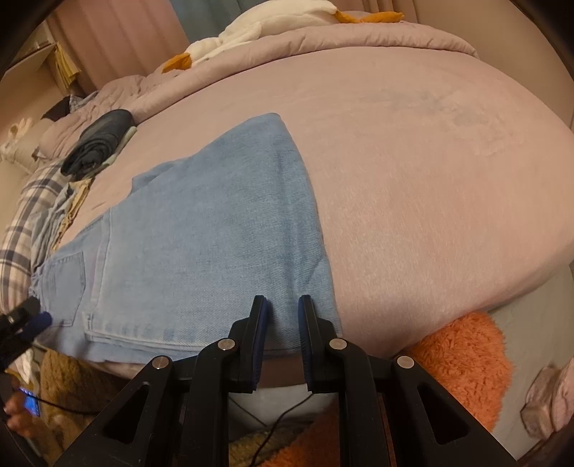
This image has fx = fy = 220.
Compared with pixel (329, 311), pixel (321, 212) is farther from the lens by 1.4 inches.
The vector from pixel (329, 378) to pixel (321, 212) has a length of 4.2 inches.
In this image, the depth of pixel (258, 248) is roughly 5.4 inches.
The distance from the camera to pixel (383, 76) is 10.1 inches.
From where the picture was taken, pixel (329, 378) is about 2.6 inches away.
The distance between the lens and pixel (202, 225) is 6.1 inches.
